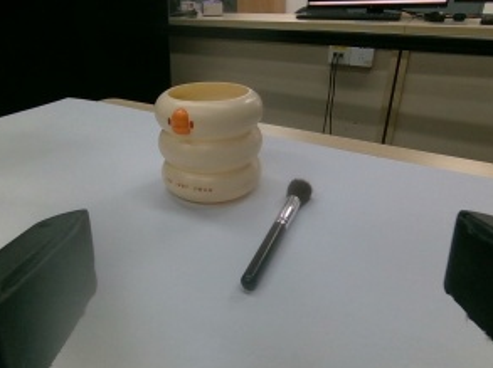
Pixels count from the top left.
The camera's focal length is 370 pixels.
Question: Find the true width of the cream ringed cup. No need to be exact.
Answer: 4 inches.

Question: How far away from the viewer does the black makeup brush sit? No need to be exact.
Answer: 12 inches.

